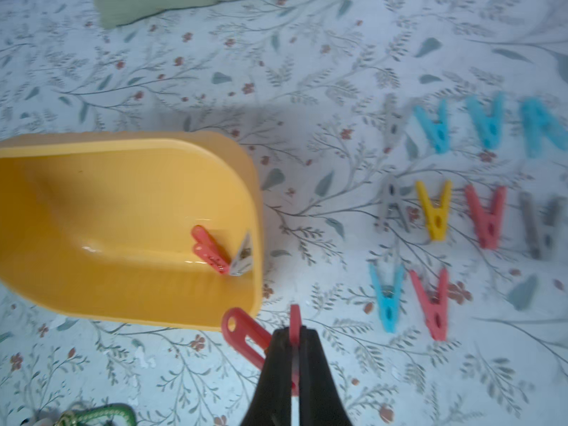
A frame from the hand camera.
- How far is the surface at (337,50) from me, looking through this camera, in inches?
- 11.5 in
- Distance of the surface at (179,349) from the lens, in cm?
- 26.1 cm
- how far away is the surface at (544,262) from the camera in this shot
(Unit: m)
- 0.197 m
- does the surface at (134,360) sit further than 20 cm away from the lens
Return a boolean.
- true
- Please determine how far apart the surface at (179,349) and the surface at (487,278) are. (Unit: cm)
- 30.8 cm
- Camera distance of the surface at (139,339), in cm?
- 27.4 cm
